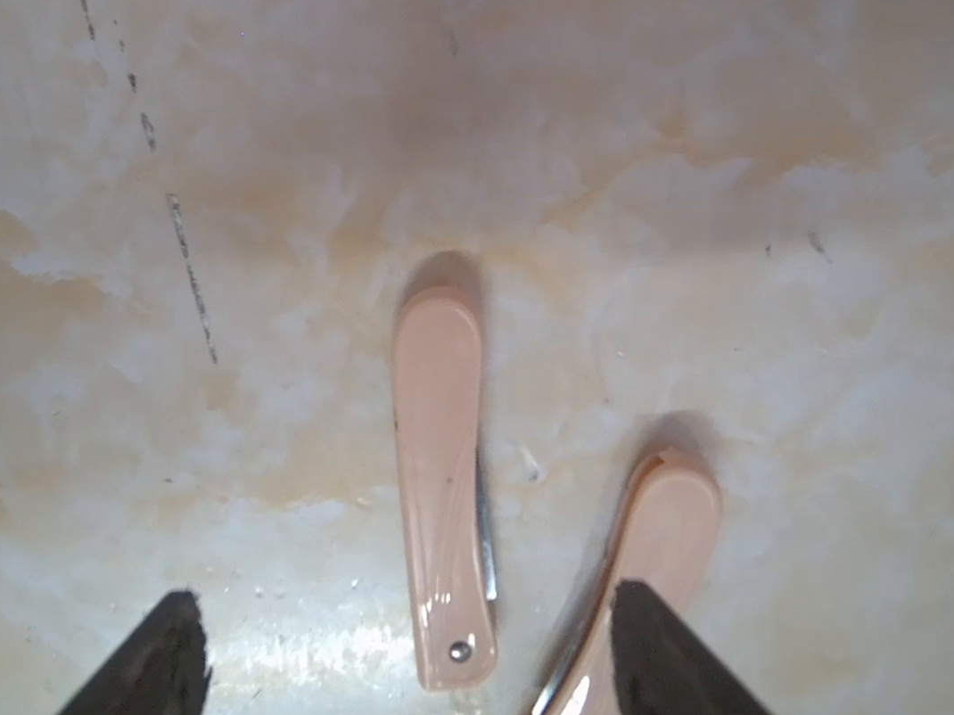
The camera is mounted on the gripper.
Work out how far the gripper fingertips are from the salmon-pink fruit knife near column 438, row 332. 0.071 m in a straight line.
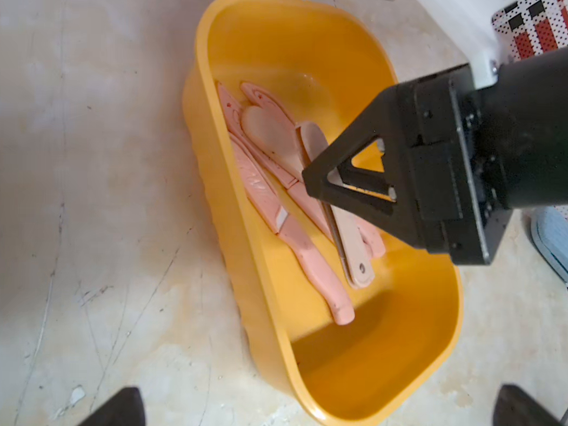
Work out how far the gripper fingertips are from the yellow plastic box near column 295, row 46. 0.245 m in a straight line.
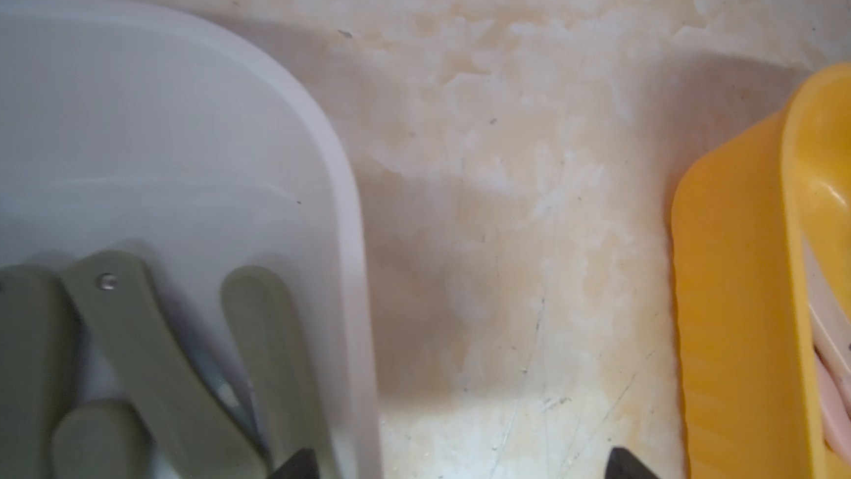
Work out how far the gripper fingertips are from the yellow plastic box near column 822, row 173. 0.276 m in a straight line.
